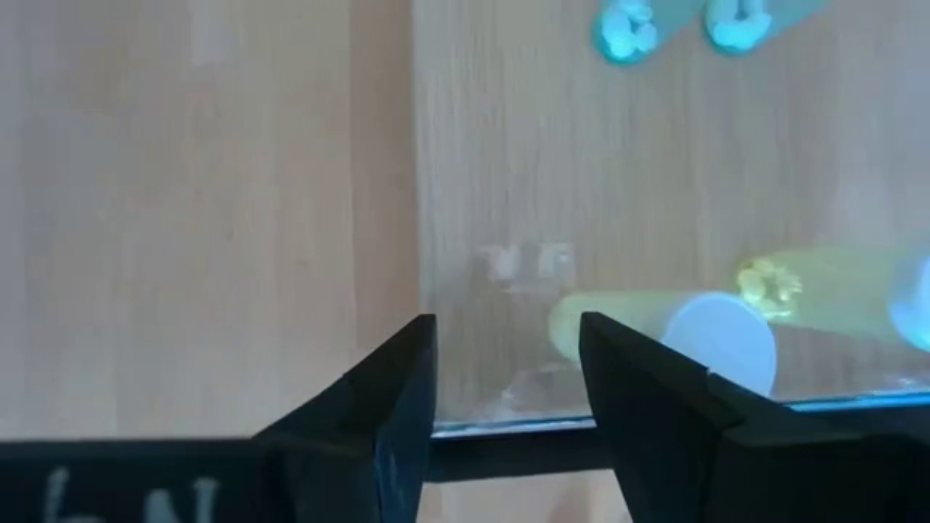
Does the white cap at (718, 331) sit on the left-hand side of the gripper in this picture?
no
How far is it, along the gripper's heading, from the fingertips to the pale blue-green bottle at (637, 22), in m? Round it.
0.07 metres
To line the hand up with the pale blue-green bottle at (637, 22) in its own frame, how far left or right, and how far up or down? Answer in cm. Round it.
4 centimetres right; 7 centimetres up
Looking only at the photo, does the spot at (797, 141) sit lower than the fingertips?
no
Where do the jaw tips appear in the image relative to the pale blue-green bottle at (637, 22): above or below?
below
